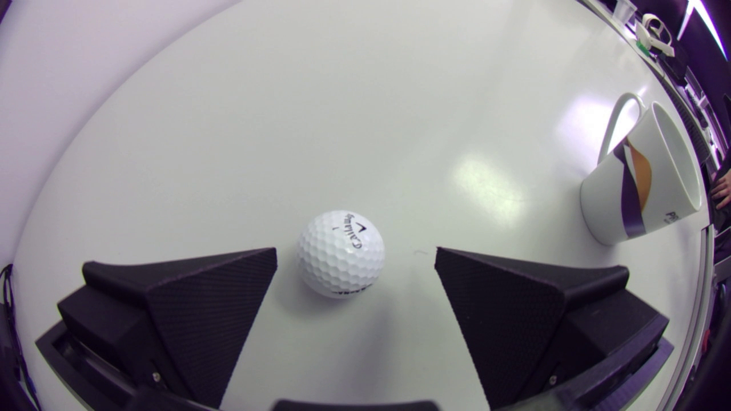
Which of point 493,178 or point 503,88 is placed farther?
point 503,88

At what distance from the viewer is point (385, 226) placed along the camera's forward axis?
0.152 metres

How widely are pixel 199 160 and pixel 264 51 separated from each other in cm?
13.2

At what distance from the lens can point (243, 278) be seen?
8.0 centimetres

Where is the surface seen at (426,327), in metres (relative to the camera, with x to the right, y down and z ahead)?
(0.041, 0.079, 0.126)

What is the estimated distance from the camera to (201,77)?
0.719 ft

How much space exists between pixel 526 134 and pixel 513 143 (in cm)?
2.0

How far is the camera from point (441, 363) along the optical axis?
11.7cm

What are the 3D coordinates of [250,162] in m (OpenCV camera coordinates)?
(-0.073, -0.017, 0.173)

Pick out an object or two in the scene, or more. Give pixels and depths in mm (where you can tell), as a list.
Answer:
- cup [639, 177]
- white golf ball [341, 253]: 106 mm

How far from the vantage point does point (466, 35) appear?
235mm

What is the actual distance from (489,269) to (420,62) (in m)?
0.200

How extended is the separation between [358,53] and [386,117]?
8.3 cm

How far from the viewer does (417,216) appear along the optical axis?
0.504 feet

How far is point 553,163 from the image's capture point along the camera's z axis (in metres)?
0.167

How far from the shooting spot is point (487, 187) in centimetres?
16.0

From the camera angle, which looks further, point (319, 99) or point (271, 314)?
point (319, 99)

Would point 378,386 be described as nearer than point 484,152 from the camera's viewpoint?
Yes
